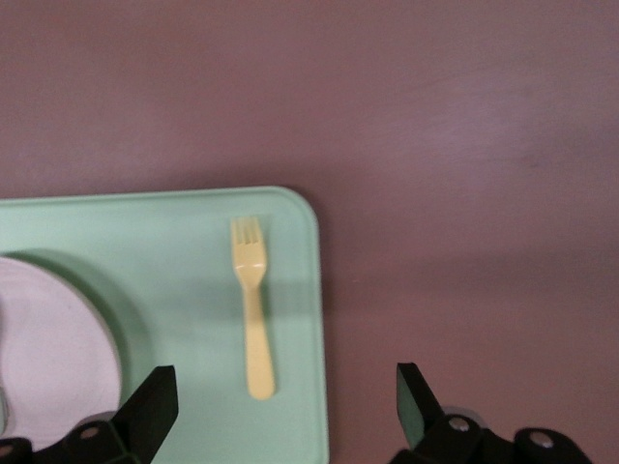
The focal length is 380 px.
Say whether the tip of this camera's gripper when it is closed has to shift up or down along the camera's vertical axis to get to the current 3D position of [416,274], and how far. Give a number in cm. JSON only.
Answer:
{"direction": "up", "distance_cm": 2.8}

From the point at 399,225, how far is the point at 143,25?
0.243m

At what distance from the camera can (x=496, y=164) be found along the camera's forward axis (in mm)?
271

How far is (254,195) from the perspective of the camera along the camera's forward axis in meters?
0.288

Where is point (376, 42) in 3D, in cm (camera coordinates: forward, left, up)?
(26.3, -4.6, 13.6)

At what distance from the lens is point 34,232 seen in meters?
0.311

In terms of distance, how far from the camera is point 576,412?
0.988 feet

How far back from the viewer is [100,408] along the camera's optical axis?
0.331 metres

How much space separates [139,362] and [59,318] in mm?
78

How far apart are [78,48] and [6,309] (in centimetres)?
22.6

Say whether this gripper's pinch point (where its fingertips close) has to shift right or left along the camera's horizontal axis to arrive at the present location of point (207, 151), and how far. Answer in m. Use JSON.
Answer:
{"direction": "left", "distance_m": 0.070}

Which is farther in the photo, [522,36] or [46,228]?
[46,228]

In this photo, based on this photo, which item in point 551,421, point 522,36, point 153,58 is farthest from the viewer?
point 551,421

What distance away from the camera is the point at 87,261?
0.311 meters

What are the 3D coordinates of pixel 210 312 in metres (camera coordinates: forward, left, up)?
(0.310, 0.084, -0.066)

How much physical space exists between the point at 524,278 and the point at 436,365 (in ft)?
0.320

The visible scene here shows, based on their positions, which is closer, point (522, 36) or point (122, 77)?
point (522, 36)

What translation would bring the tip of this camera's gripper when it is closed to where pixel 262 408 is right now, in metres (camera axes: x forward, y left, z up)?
(0.158, 0.032, -0.091)

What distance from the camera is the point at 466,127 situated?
26.8 centimetres

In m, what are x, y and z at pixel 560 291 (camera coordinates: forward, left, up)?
(0.284, -0.191, -0.044)

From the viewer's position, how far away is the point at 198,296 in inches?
12.13

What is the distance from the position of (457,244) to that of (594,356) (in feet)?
0.466

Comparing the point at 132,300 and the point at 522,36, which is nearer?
the point at 522,36

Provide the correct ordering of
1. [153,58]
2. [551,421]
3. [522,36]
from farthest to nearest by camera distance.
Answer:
[551,421] → [153,58] → [522,36]

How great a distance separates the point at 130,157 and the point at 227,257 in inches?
4.37

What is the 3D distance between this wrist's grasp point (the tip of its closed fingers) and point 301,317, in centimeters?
13.9

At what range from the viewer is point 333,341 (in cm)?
30.9
